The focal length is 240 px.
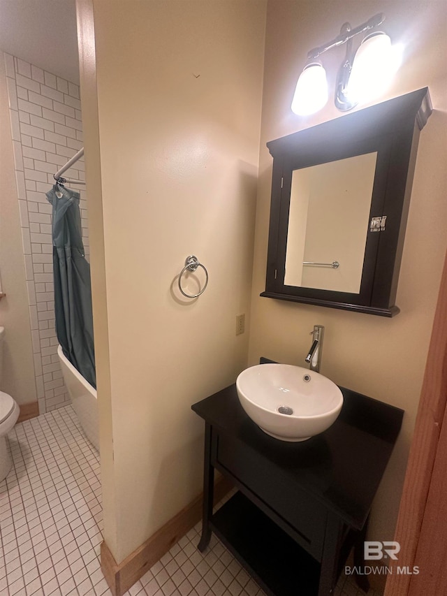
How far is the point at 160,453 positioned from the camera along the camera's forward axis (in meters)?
1.10

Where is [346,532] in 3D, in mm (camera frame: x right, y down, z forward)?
(379, 725, 752)

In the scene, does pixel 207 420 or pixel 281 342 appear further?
pixel 281 342

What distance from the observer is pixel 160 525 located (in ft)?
3.80

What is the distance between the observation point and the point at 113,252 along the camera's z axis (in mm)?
831

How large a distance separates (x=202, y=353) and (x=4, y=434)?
1.32 metres

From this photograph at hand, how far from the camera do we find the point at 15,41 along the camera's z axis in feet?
4.95

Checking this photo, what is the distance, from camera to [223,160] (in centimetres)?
112

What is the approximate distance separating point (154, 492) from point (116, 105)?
1.52 m

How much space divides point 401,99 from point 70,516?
236 centimetres

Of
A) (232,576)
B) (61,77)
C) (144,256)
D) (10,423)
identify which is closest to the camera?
(144,256)

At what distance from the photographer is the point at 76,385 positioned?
166 centimetres

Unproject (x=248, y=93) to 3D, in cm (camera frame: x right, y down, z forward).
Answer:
(13, -100, 119)

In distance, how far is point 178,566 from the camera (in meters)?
1.13

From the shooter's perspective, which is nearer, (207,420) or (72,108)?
(207,420)

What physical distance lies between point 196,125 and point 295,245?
66 cm

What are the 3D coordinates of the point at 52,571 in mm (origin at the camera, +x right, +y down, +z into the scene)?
(-764, 1222, 1089)

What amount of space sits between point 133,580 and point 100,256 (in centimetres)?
139

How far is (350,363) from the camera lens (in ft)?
3.51

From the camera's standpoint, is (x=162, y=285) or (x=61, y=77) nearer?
(x=162, y=285)

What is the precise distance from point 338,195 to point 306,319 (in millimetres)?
564

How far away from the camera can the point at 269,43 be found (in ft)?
3.96

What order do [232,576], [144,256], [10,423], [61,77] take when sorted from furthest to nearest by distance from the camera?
1. [61,77]
2. [10,423]
3. [232,576]
4. [144,256]
